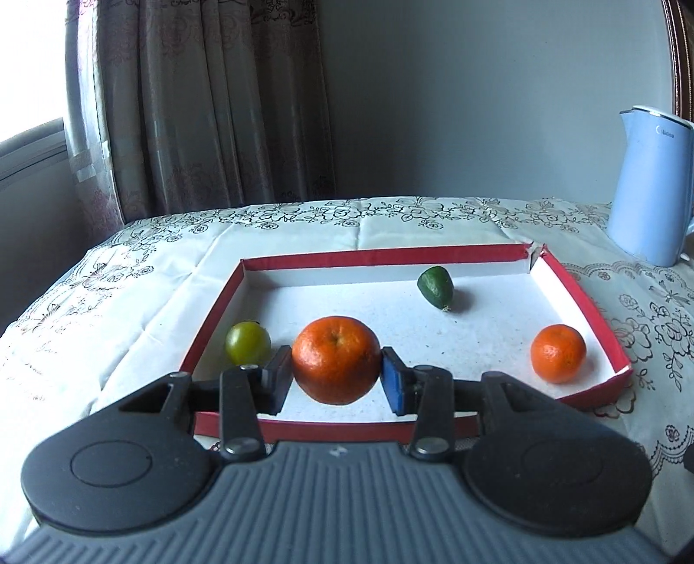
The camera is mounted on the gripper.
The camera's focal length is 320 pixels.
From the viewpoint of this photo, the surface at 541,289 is 28.4 cm away.
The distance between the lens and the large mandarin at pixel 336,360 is 12.2 cm.
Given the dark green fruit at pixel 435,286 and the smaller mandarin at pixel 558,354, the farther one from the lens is the dark green fruit.
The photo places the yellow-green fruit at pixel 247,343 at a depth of 22.1 cm.
